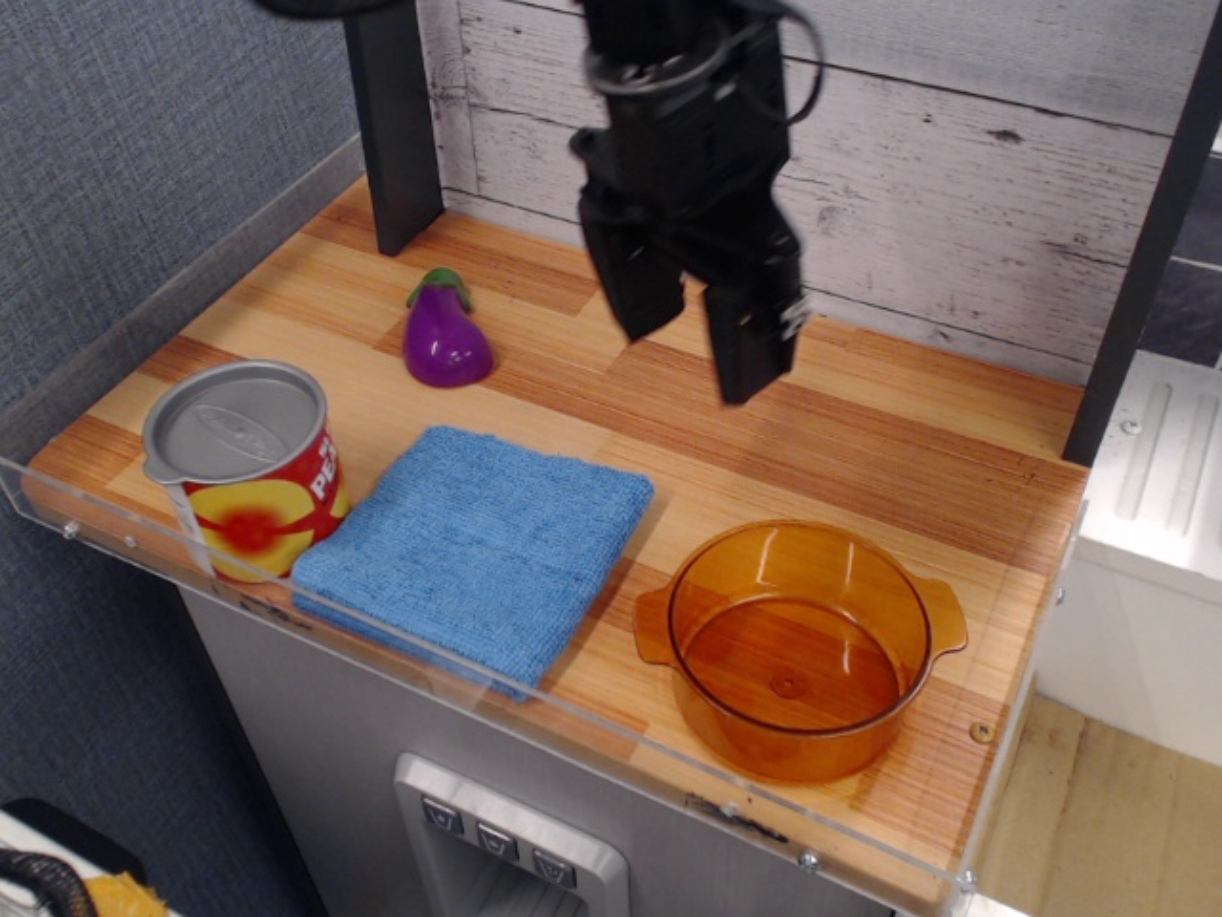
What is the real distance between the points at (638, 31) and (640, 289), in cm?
11.1
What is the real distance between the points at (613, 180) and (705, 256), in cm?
3.8
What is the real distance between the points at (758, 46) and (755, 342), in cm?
8.4
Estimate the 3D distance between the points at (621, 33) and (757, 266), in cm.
7.5
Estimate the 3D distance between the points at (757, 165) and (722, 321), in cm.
4.9
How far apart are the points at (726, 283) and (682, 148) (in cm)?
4.1
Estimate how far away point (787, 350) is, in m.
0.372
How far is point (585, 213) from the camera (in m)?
0.382
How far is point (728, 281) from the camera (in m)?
0.340
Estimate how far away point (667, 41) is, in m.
0.304
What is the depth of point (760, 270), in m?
0.335
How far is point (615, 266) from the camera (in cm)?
39.0
